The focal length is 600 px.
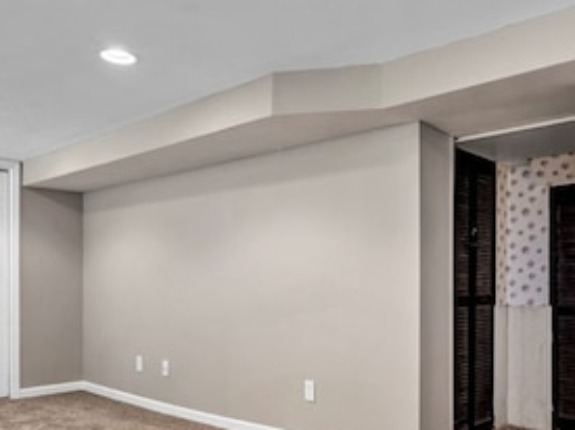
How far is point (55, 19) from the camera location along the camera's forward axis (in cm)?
286

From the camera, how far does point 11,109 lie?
426cm

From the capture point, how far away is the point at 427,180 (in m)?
3.42

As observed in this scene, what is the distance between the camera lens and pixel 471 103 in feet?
9.87

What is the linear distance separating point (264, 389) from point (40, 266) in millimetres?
2903

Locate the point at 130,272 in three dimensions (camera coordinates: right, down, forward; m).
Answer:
(-1.35, 0.54, 5.47)

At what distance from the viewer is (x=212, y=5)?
264 cm

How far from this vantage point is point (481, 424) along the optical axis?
12.8 ft

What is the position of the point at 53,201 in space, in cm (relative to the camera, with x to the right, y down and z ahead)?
(-217, -8, 609)

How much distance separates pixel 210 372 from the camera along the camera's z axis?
451 centimetres

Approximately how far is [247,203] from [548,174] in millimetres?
2166

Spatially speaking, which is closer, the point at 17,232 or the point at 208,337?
the point at 208,337

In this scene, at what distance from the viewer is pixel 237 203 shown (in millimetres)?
4451

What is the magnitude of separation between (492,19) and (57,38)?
1961 mm

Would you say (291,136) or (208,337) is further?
(208,337)

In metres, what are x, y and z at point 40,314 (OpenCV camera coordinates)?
(-2.27, 0.97, 5.86)

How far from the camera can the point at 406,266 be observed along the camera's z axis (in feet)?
11.0

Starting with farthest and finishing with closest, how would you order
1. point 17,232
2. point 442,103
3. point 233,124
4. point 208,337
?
point 17,232, point 208,337, point 233,124, point 442,103

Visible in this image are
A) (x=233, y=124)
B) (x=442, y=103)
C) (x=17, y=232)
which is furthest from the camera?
(x=17, y=232)

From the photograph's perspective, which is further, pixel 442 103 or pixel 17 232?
pixel 17 232

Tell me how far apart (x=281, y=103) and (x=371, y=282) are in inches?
44.1

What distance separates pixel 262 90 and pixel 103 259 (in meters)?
3.09

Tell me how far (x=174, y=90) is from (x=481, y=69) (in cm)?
182
